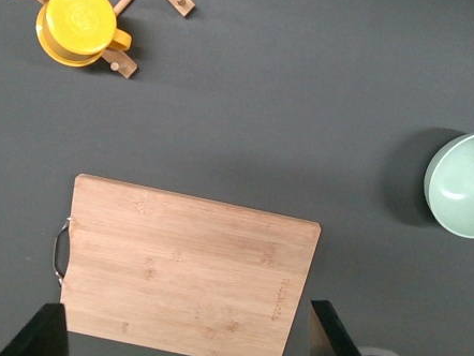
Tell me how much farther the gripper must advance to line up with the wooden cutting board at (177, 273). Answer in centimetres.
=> about 40cm
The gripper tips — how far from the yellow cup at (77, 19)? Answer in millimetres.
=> about 341mm
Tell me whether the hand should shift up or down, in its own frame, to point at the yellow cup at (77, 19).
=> up
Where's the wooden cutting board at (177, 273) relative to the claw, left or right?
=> left
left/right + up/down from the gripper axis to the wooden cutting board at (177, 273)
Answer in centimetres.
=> left: 4cm / down: 12cm
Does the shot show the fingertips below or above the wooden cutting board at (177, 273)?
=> below
